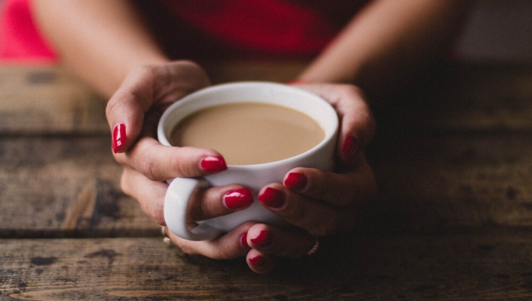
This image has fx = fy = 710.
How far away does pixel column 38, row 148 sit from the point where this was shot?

Looks like 49.6 cm.

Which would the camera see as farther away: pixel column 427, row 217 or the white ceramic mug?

pixel column 427, row 217

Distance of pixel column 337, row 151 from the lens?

Close to 38.7 cm.

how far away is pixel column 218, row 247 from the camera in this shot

Estimated at 37.4 cm.

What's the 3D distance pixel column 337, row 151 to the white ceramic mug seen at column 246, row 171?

Around 6.4 cm, point to point.

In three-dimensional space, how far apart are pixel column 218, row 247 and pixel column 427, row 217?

Estimated: 13.4 cm.

